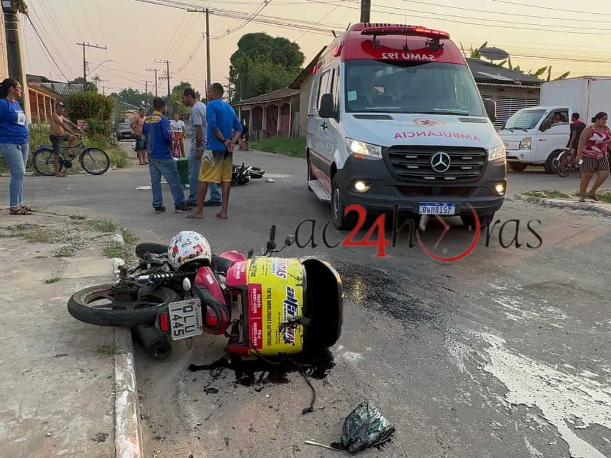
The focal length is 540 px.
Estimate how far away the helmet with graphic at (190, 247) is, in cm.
367.8
